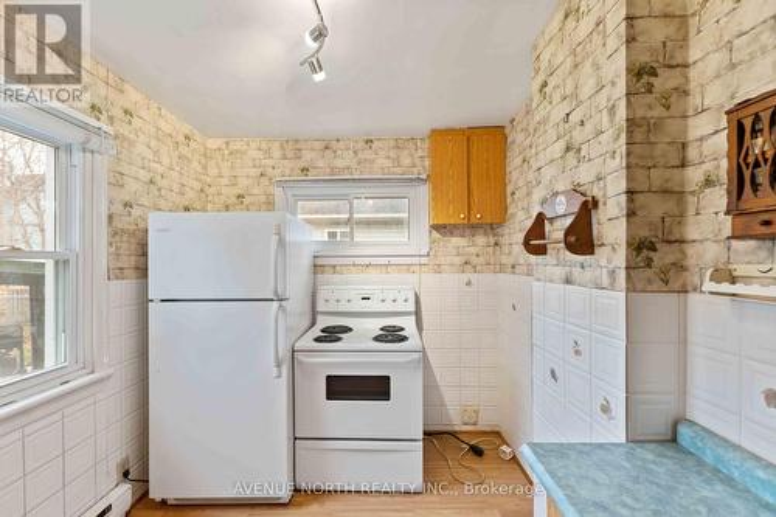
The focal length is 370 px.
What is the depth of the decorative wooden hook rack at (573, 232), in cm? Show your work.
Edge pixels: (522, 239), (594, 239)
Real size ~ 24.7 cm
Size in the image = 594 - 522 = 72 px
Distance from the camera = focal length * real size / size in the image = 370 * 24.7 / 72 = 126.9 cm
